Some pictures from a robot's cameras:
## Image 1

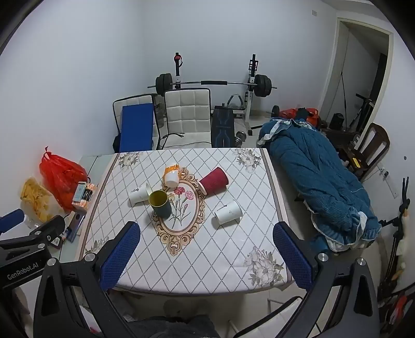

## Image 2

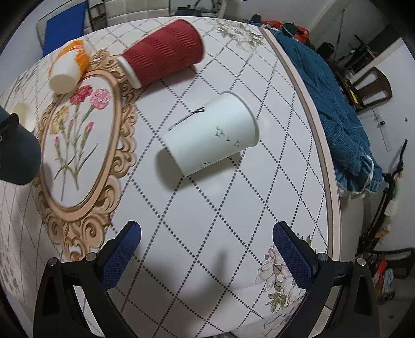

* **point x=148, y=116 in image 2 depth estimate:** 0.196 metres
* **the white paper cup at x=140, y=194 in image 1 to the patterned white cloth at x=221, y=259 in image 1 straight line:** 0.398 metres
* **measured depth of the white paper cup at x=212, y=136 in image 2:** 0.143 metres
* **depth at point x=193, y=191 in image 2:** 0.189 metres
